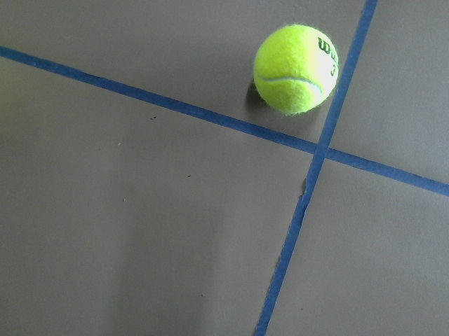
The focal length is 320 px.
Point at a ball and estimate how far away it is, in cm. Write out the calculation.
Pixel: (297, 59)
Opposite edges: (258, 90), (334, 46)
Size in the image = sqrt((334 - 258)^2 + (90 - 46)^2) = 88 px
Real size ≈ 6.5 cm
Distance from the camera = focal length * real size / size in the image = 320 * 6.5 / 88 = 23.6 cm
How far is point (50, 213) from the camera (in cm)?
32.0
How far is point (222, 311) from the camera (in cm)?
31.1
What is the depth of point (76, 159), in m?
0.32
